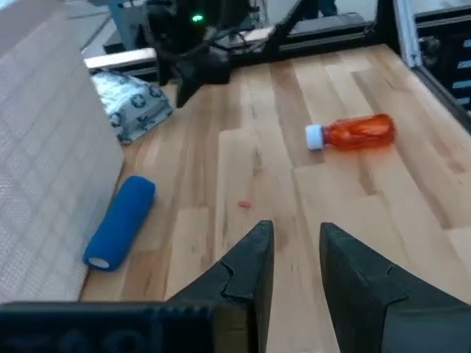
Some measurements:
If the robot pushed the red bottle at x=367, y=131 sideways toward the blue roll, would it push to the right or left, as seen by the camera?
left
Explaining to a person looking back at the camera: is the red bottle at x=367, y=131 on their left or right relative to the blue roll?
left
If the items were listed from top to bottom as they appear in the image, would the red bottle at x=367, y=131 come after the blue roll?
no
